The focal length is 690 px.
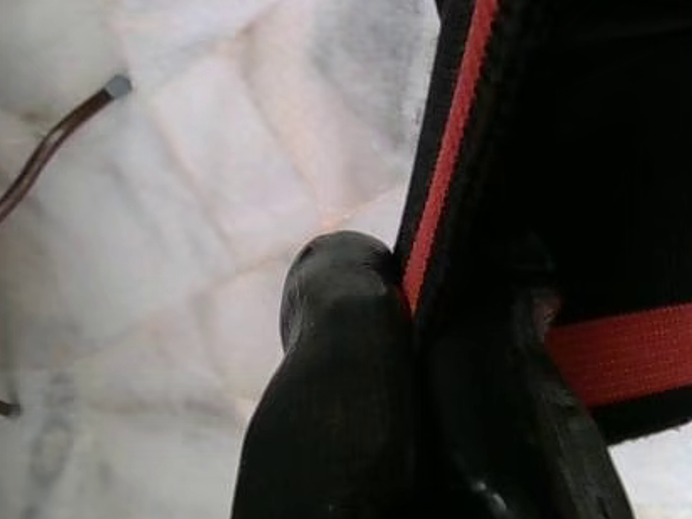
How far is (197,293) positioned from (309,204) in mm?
217

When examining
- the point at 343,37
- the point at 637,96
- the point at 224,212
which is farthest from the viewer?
the point at 224,212

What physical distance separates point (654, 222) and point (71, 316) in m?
1.034

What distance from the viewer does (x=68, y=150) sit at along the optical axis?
94.7 cm

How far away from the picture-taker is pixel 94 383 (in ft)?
3.408

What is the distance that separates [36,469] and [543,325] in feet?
4.188

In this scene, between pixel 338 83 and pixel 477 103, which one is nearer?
pixel 477 103

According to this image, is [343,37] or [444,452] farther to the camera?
[343,37]

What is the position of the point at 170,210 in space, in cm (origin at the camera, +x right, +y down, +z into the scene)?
(-23.1, -6.4, 89.1)

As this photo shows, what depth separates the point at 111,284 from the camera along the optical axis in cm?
97.1

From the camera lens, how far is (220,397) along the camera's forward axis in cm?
92.6

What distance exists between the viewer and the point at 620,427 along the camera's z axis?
4.41 inches

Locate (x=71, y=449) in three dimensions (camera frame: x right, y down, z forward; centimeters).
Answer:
(-44.3, 30.6, 110.6)

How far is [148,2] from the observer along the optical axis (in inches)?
32.72

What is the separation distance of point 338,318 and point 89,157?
0.942 meters

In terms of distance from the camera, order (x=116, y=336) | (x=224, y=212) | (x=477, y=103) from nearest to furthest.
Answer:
(x=477, y=103)
(x=224, y=212)
(x=116, y=336)

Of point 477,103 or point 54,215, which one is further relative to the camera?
point 54,215

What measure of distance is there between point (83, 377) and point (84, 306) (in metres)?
0.119

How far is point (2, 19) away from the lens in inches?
37.10

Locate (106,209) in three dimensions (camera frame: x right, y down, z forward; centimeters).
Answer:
(-33.3, -7.0, 94.0)

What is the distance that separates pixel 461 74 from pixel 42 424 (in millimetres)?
1218

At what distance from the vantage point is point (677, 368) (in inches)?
4.35

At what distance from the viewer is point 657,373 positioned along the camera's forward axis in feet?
0.361
